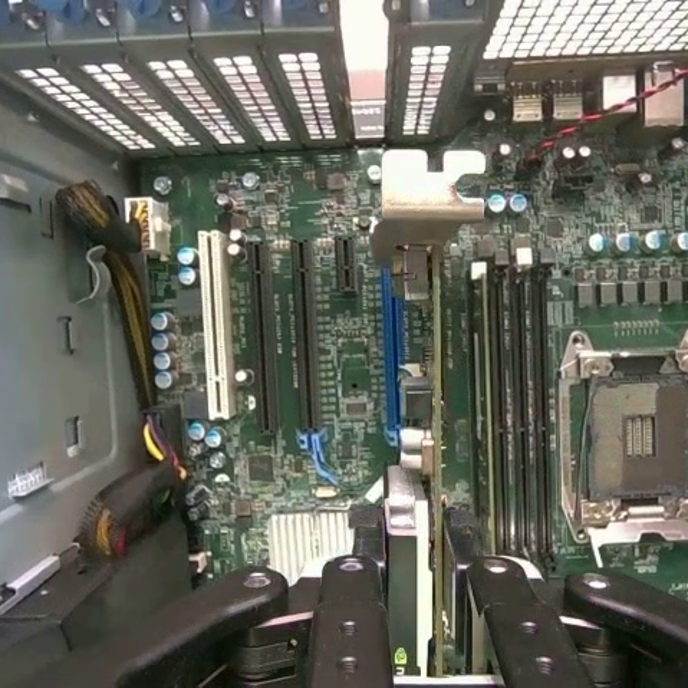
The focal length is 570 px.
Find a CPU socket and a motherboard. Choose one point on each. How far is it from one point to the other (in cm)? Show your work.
CPU socket: pixel (638, 431), depth ≈ 27.2 cm
Motherboard: pixel (310, 359), depth ≈ 26.3 cm
Difference in the image plane ≈ 16.1 cm
Depth difference = 27.2 − 26.3 = 0.9 cm
Distance = √(difference in the image plane² + depth difference²) = √(16.1² + 0.9²) = 16.1 cm
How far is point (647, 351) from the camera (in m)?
0.264
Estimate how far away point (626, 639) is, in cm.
9.4
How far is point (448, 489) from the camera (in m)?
0.275
